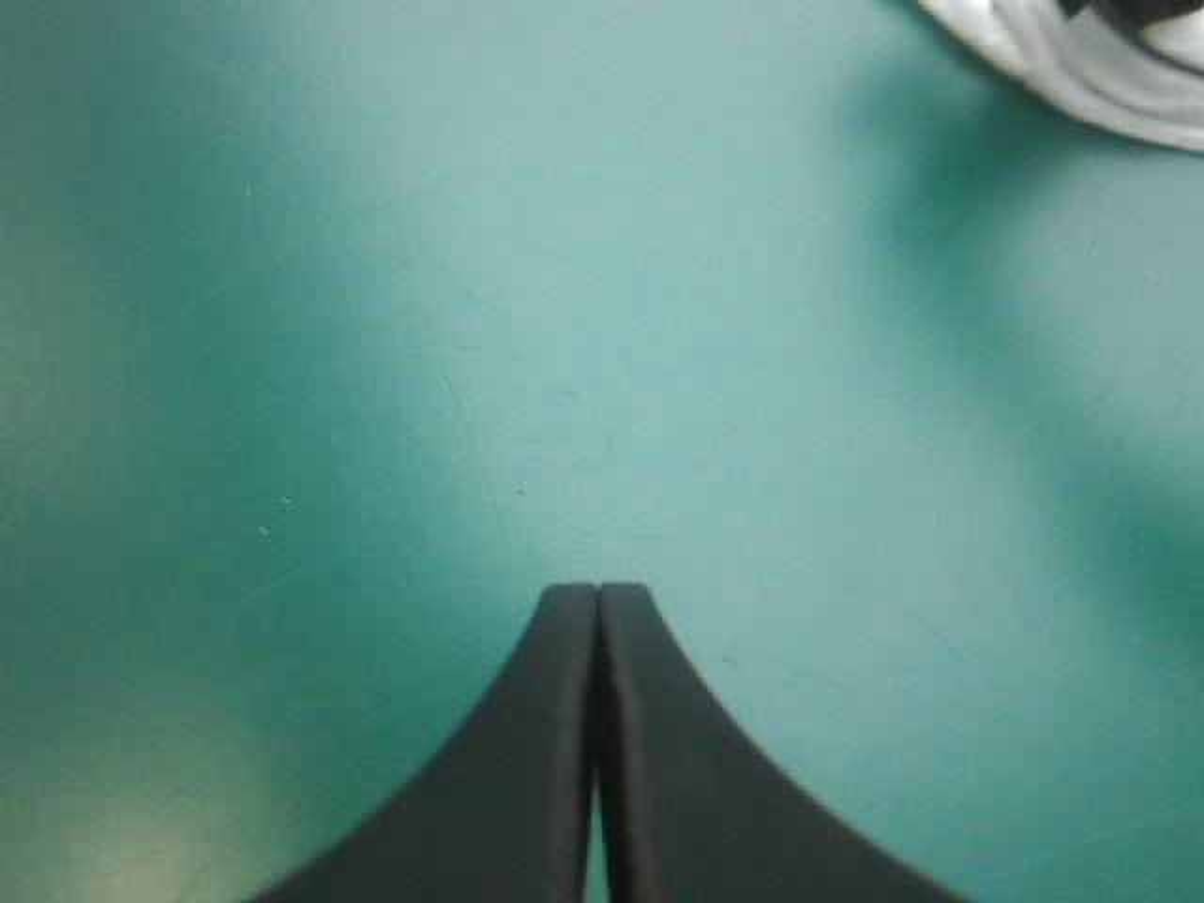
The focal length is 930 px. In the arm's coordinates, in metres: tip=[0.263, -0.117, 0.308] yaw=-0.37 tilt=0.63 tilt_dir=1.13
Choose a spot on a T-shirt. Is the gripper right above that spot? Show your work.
T-shirt: pixel (1110, 85)
Where the gripper would land: (572, 656)
Error right in the picture: about 0.240 m
Error up in the picture: about 0.235 m
Picture right, in the arm's axes = (cos(yaw), sin(yaw)) = (cos(-0.37), sin(-0.37)) = (0.932, -0.362)
Picture up, in the arm's axes = (-sin(yaw), cos(yaw)) = (0.362, 0.932)
Move = error right * picture right + error up * picture up = 0.240 * (0.932, -0.362) + 0.235 * (0.362, 0.932) = (0.309, 0.132) m
Target = tip + move = (0.263, -0.117) + (0.309, 0.132) = (0.572, 0.015) m
Length of the move = sqrt(0.309^2 + 0.132^2) = 0.336 m
Lined up (within 0.02 m)? 0.336 >= 0.02, so no
